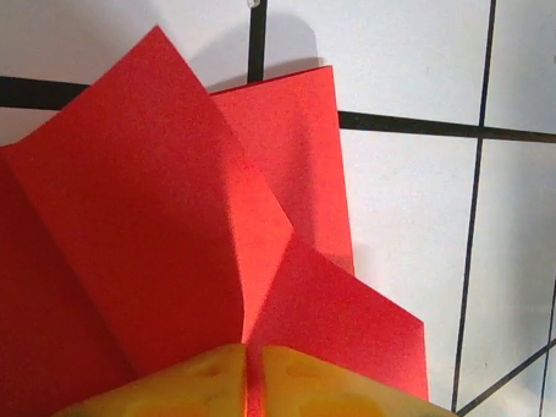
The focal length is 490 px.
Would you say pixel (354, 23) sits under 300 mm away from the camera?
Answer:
yes
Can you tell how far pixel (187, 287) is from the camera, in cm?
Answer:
approx. 8.1 cm
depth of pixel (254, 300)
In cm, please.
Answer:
approx. 9.1 cm
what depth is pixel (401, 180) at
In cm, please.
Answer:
approx. 13.1 cm
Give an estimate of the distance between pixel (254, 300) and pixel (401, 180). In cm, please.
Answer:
approx. 6.0 cm
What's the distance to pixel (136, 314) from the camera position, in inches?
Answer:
approx. 3.0 in
